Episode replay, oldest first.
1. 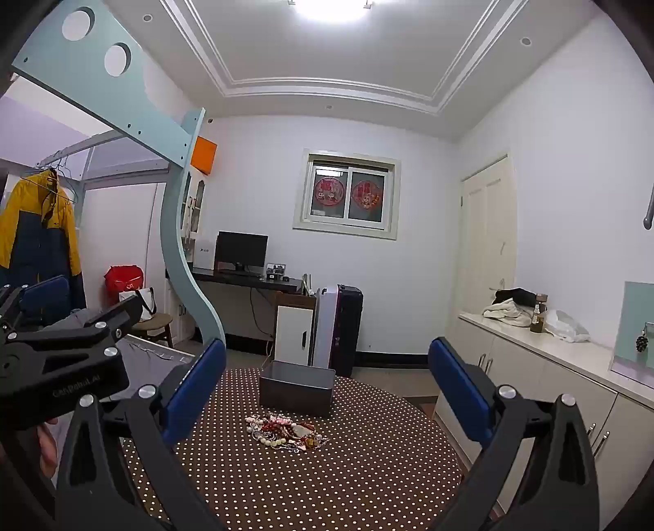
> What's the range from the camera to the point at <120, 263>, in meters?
1.47
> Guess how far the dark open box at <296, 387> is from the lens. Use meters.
0.43
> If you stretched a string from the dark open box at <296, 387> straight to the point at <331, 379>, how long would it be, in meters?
0.11
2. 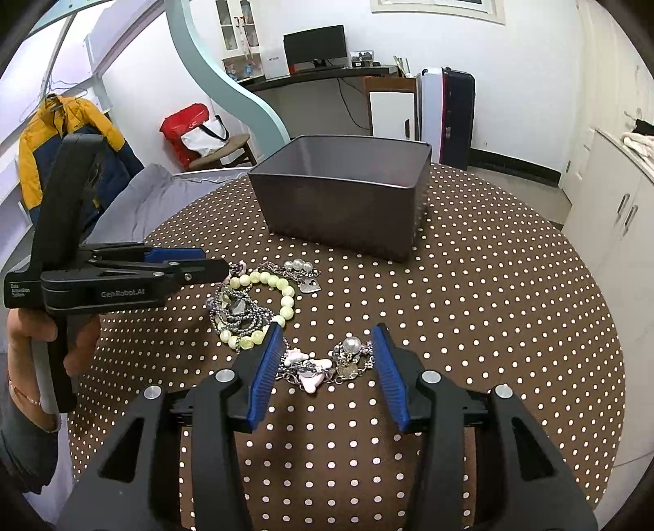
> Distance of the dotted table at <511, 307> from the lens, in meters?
0.15
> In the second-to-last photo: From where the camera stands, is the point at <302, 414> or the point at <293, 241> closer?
point at <302, 414>
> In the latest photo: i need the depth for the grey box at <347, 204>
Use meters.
0.18
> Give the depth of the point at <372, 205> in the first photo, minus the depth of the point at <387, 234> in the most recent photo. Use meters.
2.33
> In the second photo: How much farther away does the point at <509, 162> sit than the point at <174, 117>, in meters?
0.32
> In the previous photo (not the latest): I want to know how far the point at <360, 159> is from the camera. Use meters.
2.42
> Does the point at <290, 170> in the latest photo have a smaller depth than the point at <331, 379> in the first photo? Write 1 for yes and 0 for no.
1
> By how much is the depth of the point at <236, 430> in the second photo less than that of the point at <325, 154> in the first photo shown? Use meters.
2.33
